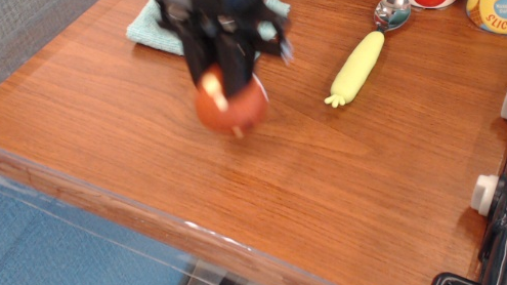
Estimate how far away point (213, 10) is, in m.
0.392
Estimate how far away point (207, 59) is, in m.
0.427
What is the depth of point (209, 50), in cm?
43.1
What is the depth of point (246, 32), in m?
0.399
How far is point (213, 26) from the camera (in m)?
0.416
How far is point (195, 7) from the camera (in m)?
0.397
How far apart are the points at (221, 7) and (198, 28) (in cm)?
3.4
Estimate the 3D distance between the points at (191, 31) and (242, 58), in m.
0.039
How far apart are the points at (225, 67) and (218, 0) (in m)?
0.045
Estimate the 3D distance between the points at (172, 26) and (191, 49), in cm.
2.5
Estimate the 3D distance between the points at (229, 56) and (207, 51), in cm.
3.5
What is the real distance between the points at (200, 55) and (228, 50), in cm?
2.9
